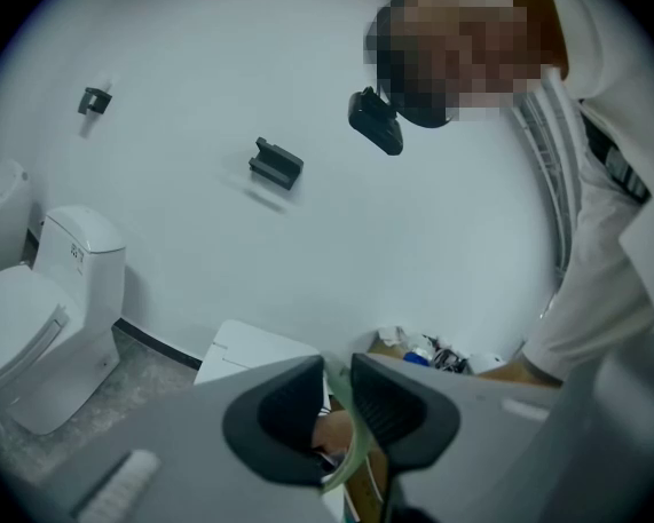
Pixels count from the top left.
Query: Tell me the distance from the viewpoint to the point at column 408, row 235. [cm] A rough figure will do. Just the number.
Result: 74
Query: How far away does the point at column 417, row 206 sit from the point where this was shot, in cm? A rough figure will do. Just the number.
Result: 71
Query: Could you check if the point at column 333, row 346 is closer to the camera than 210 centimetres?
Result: Yes
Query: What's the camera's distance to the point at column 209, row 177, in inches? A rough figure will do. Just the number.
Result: 22
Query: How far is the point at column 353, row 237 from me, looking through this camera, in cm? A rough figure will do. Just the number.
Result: 71
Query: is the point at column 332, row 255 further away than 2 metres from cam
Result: No
